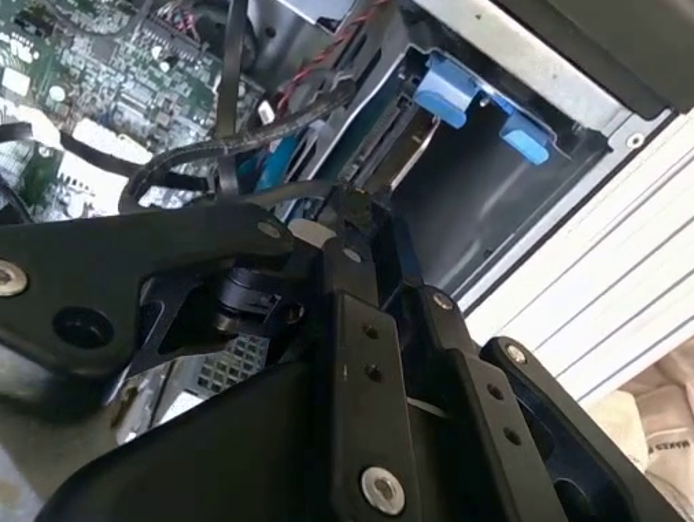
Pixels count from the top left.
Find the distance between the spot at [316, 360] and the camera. 3.5 inches
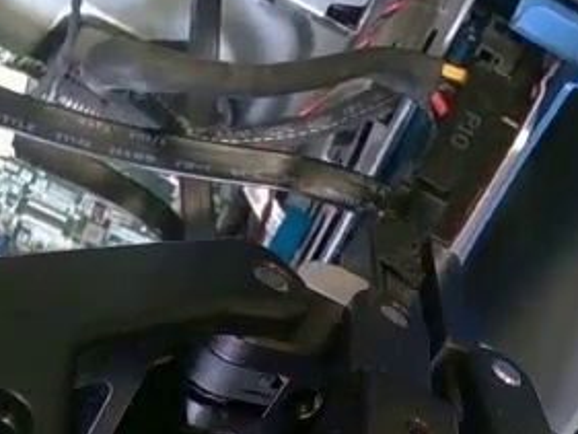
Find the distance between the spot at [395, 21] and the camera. 8.0 inches
